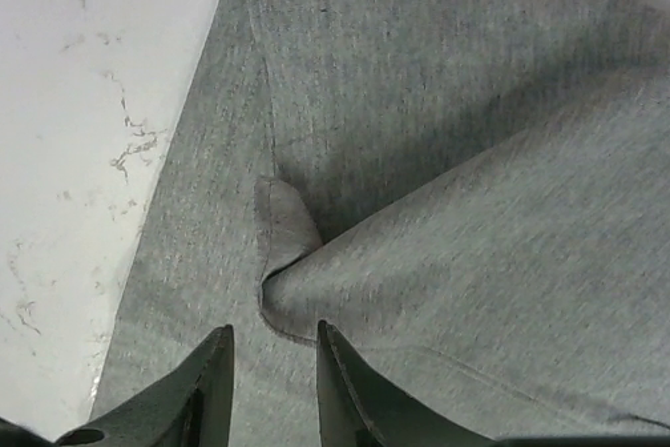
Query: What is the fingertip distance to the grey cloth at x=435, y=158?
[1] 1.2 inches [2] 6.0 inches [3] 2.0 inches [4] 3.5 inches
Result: 4
